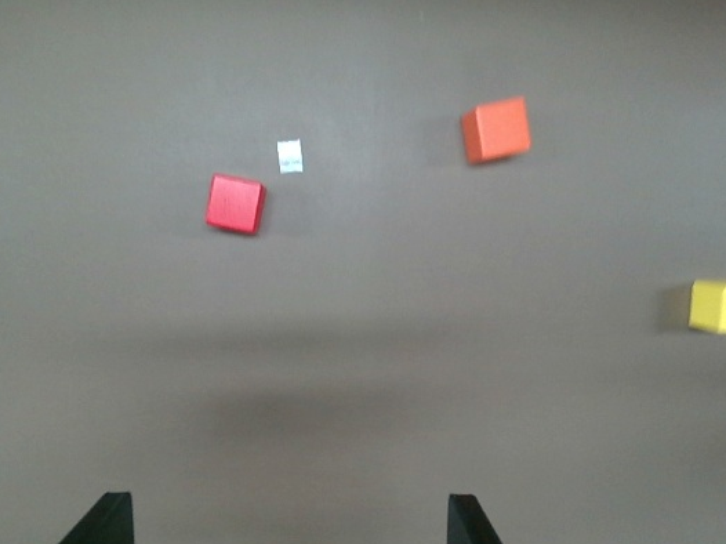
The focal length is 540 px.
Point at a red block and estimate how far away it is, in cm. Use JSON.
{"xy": [494, 126], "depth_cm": 52.1}
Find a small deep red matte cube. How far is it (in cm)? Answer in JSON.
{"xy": [236, 198], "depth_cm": 51.9}
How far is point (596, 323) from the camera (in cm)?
60.7
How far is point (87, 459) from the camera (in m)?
0.60
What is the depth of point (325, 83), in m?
0.55
